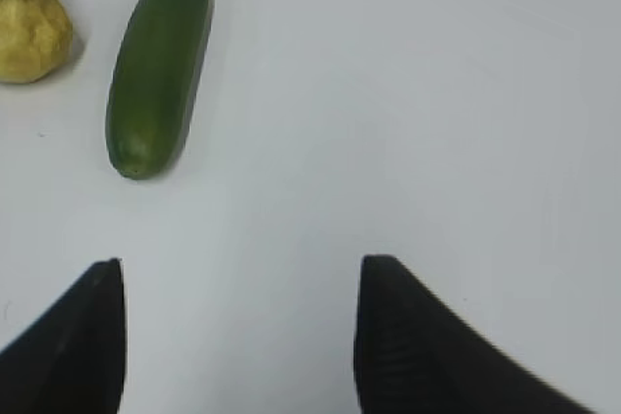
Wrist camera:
How far is the cucumber from the end of the gripper fingers? Answer: 287 millimetres
